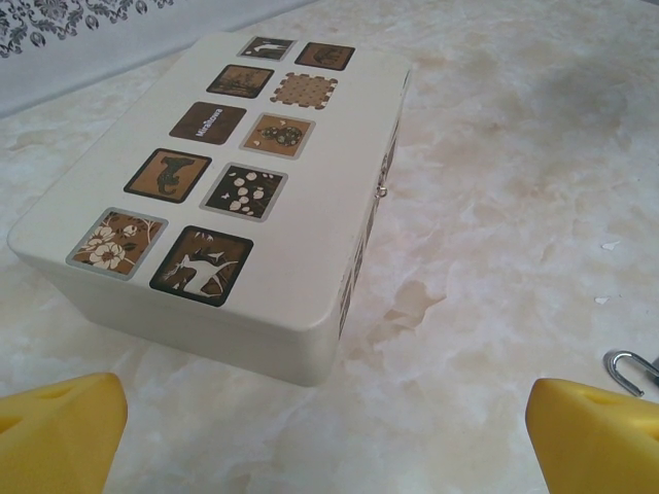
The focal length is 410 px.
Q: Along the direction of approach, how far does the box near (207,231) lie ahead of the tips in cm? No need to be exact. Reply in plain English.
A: The box lies ahead of the gripper tips, along the gripper axis, by 12 cm.
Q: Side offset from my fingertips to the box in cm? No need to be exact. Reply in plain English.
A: Seen from the wrist camera, the box is offset from the fingertips by 6 cm to the left.
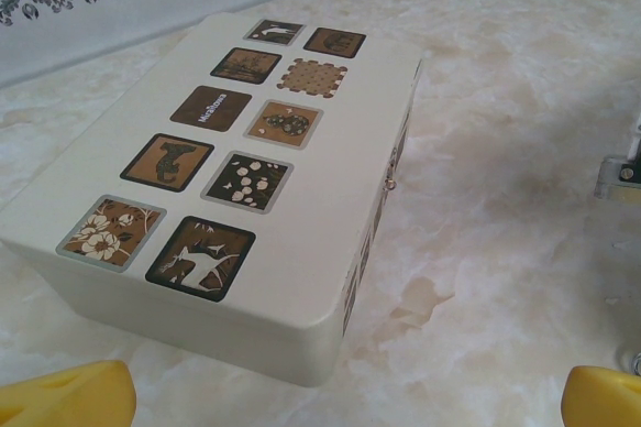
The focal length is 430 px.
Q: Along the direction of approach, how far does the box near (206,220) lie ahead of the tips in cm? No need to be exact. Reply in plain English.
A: The box lies ahead of the gripper tips, along the gripper axis, by 12 cm.
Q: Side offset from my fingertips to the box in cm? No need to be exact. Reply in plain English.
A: Seen from the wrist camera, the box is offset from the fingertips by 7 cm to the left.
